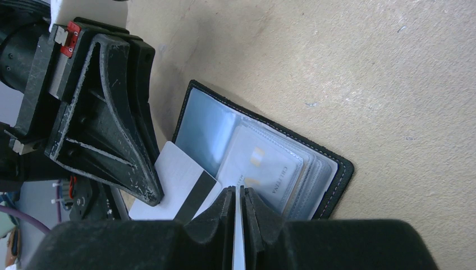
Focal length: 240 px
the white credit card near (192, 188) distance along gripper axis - 27 millimetres
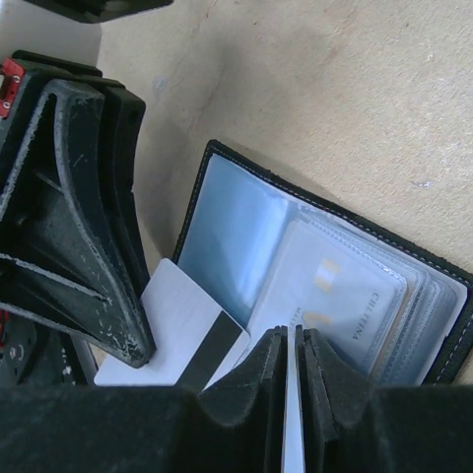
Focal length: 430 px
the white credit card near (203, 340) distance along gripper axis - 28 millimetres
